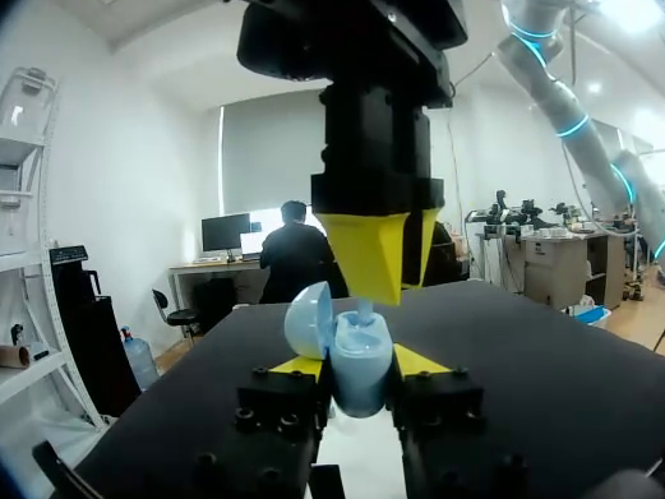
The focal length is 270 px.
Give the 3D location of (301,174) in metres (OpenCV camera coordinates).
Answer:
(-0.321, -0.766, 2.664)

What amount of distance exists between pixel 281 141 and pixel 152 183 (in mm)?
1392

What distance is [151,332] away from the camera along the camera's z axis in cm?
180.7

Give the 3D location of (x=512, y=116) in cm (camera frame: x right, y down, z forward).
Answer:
(214.0, -162.7, 242.3)

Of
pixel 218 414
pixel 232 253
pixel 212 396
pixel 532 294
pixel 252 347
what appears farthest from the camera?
pixel 232 253

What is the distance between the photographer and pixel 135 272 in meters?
1.727

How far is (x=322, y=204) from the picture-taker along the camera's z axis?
0.084 m

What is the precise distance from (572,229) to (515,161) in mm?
1478

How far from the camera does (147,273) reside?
1.869 m

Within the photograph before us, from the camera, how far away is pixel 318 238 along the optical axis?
6.009ft

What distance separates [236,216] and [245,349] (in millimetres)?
2244

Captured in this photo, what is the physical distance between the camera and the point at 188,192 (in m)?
2.507

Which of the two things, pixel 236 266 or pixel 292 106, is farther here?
pixel 292 106

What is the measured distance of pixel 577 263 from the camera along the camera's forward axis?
1.185 metres

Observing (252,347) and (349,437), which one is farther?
(252,347)

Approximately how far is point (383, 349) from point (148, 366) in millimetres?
1813

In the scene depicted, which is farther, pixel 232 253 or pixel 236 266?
pixel 232 253

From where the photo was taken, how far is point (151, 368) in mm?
1293

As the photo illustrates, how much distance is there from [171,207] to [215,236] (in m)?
0.542

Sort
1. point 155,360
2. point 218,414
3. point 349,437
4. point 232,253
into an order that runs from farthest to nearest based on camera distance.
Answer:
point 232,253 → point 155,360 → point 218,414 → point 349,437

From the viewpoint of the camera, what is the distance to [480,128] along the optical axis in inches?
98.71

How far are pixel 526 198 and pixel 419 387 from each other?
10.998 ft

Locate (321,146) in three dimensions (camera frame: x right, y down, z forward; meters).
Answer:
(-0.133, -1.066, 2.637)
